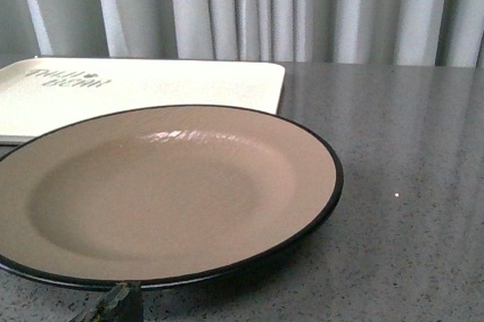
[INFO] the plate at (162, 196) left-right relation to gripper: Left.
[INFO] fingers to the plate at (162, 196) forward along the approach axis: 19 centimetres.
